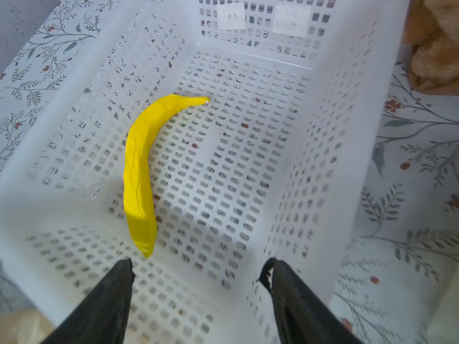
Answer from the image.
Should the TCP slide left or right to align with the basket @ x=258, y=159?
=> right
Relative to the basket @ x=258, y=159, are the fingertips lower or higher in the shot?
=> Lower
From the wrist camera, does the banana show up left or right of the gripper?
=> left
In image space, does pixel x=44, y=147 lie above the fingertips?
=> Yes
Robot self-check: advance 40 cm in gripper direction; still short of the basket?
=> No
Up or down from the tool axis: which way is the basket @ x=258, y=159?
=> Down
